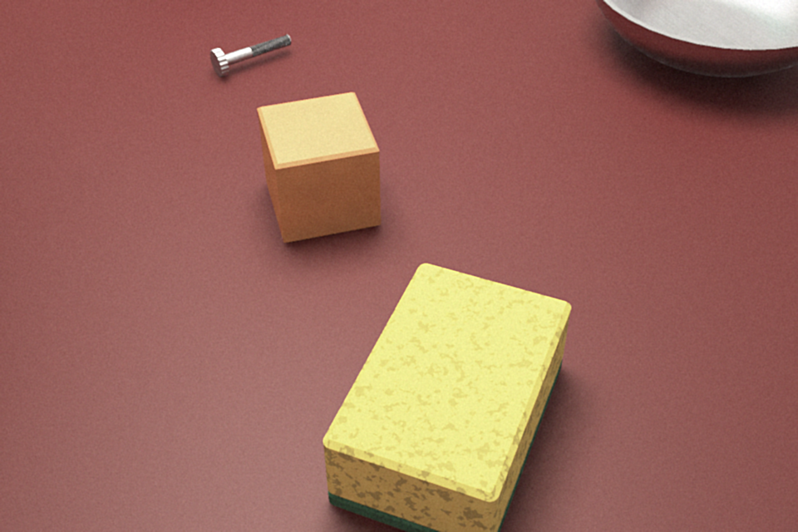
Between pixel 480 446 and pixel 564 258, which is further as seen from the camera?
pixel 564 258

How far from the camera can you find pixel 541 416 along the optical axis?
0.367 meters

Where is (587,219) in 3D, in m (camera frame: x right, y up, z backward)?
(0.083, 0.021, -0.451)

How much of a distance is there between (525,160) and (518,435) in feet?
0.619

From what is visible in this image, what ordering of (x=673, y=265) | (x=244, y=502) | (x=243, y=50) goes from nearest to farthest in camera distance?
(x=244, y=502) → (x=673, y=265) → (x=243, y=50)

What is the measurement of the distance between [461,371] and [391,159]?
0.544 ft

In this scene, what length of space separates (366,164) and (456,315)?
92mm

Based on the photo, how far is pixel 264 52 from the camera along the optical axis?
53.8 cm

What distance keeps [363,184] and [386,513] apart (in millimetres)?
148

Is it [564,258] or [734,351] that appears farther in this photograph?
[564,258]

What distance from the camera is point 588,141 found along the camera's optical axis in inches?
19.33

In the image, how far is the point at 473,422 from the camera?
327mm

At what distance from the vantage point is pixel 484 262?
432 mm

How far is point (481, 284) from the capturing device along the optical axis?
372 millimetres

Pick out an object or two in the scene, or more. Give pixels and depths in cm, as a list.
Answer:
- sponge (447, 405): 33.2 cm

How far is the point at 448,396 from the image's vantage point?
1.098 feet

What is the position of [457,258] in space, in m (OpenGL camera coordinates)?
(0.025, 0.003, -0.433)

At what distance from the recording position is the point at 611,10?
1.671 feet
